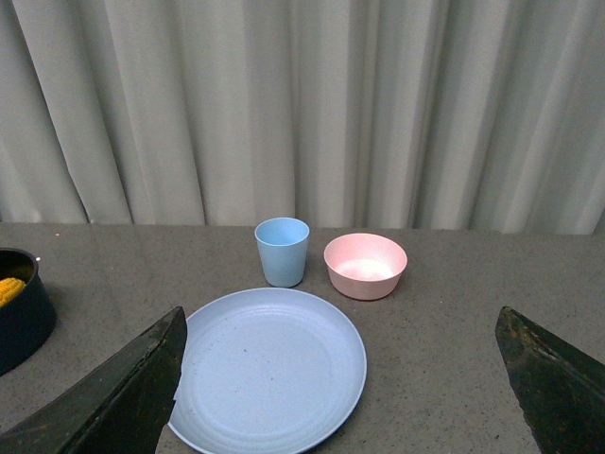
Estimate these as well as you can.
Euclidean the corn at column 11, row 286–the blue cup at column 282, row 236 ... 14.4 inches
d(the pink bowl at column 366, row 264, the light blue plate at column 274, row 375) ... 9.8 inches
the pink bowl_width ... 4.4 inches
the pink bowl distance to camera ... 23.4 inches
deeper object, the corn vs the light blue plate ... The corn
